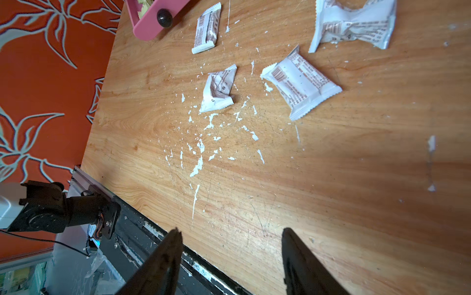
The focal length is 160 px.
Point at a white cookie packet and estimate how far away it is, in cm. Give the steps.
Position in the image: (305, 87)
Edges: (284, 59), (317, 105)
Apparent size = sqrt((317 - 284)^2 + (105 - 59)^2) = 57 px
Real size: about 6.5 cm
Depth = focal length * real size / apparent size = 160 * 6.5 / 57 = 18.2 cm
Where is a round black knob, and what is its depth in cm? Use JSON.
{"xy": [164, 15], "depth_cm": 33.9}
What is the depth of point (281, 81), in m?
0.196
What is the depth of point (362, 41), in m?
0.173
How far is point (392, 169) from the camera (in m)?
0.144
